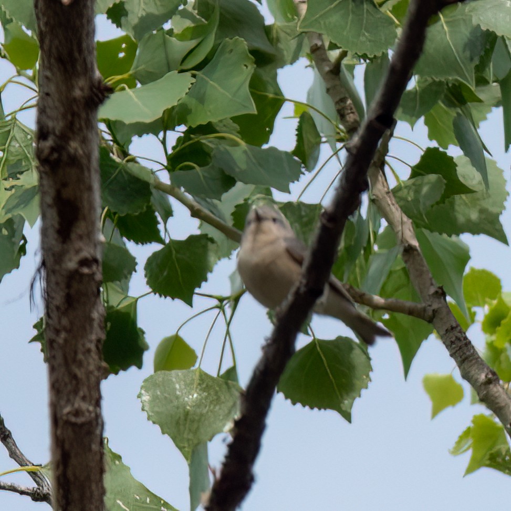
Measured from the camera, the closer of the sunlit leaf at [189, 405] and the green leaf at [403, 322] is the sunlit leaf.
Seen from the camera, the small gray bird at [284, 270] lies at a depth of 67 cm.
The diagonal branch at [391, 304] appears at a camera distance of 61 cm.
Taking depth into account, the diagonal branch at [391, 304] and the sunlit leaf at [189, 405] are 13 cm apart.
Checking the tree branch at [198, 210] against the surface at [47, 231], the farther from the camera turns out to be the tree branch at [198, 210].
